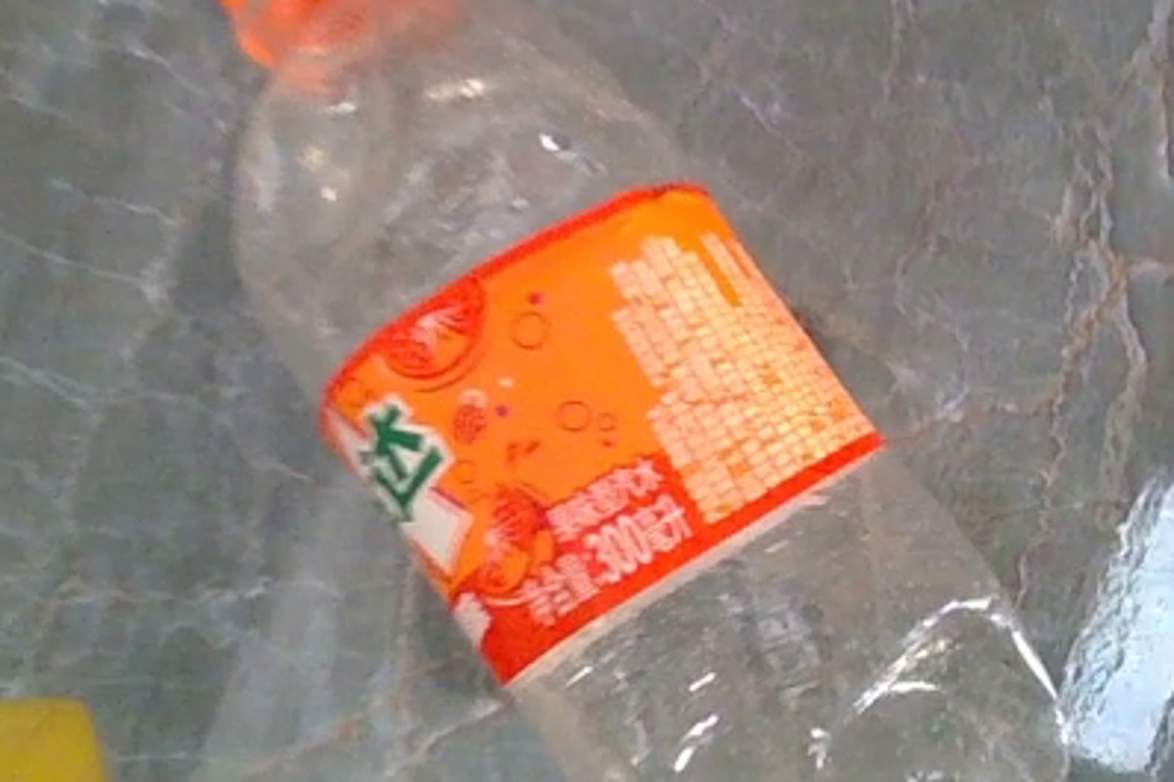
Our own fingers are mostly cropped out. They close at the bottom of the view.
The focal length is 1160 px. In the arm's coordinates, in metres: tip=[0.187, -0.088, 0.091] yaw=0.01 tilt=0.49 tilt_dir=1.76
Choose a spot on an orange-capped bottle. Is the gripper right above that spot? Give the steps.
Orange-capped bottle: pixel (603, 420)
Where the gripper would land: (700, 672)
Error right in the picture ≈ -0.011 m
Error up in the picture ≈ 0.025 m
Picture right, in the arm's axes = (cos(yaw), sin(yaw)) = (cos(0.01), sin(0.01)) = (1.000, 0.010)
Picture up, in the arm's axes = (-sin(yaw), cos(yaw)) = (-0.010, 1.000)
Move = error right · picture right + error up · picture up = -0.011 · (1.000, 0.010) + 0.025 · (-0.010, 1.000) = (-0.011, 0.025) m
New position = tip + move = (0.187, -0.088) + (-0.011, 0.025) = (0.176, -0.063) m
Distance to move = √((-0.011)² + 0.025²) = 0.027 m
Lined up (within 0.02 m)? 0.027 ≥ 0.02, so no
